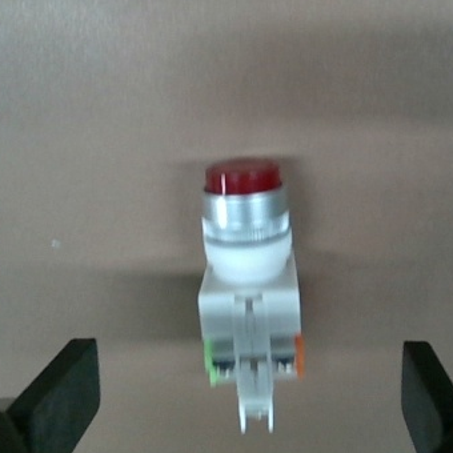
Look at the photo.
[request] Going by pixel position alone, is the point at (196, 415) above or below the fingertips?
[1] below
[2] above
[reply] 1
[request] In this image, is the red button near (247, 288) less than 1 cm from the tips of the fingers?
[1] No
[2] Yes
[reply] 1
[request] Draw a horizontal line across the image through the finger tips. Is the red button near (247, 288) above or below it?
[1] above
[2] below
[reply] 1
